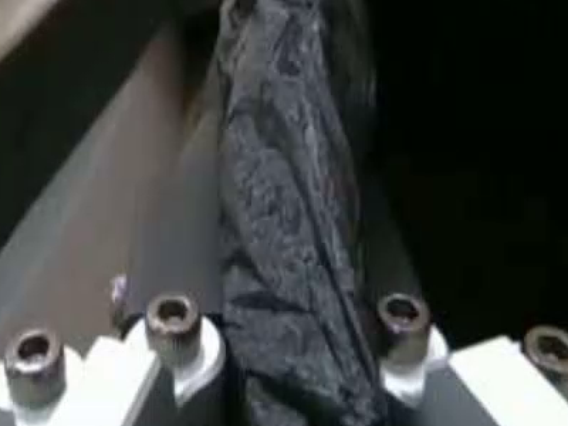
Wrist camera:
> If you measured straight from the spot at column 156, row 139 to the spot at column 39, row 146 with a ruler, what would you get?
28.5 centimetres
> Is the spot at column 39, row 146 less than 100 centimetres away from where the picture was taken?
yep
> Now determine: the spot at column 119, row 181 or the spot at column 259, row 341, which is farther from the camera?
the spot at column 119, row 181
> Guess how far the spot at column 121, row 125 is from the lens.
74.3 centimetres
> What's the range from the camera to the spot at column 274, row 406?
9.0 centimetres
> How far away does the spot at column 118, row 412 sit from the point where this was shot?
7.9 centimetres
